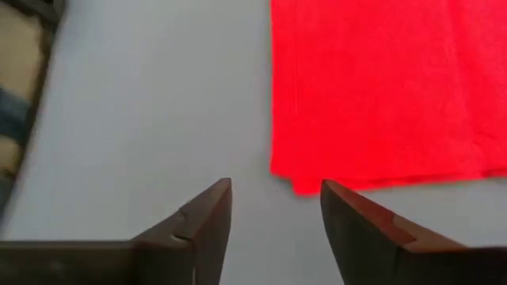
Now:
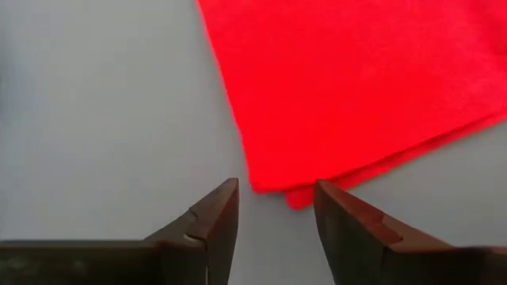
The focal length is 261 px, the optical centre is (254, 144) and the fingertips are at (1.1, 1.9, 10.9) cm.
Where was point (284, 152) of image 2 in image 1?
[306, 153]
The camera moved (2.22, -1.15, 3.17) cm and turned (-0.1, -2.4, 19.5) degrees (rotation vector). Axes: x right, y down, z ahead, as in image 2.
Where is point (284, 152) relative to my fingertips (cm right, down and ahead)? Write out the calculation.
Match in image 1: (306, 153)
Lens distortion: small
Corrected for the turn = (306, 153) rotated by (0.1, 2.4, -19.5) degrees = (317, 133)
Parallax in x = 317 − 284 = 33 px
Pixels from centre = 317 − 254 = 63 px
Depth = (focal length × move right − pixels from centre × move ahead) / parallax = (261 × 2.22 − 63 × 3.17) / 33 = (579.42 − 199.71) / 33 = 379.71 / 33 = 11.5 cm
Right of the camera = (x − centre x) × depth / focal length = (284 − 254) × 11.5 / 261 = 1.3 cm
Down from the camera = (y − centre y) × depth / focal length = (152 − 144) × 11.5 / 261 = 0.4 cm
From the fingertips = (right, down, depth) − fingertips = (1.3, 0.4, 11.5) − (1.1, 1.9, 10.9) = (0.2, -1.5, 0.6) cm
Would the fingertips close on that exact spot? maybe
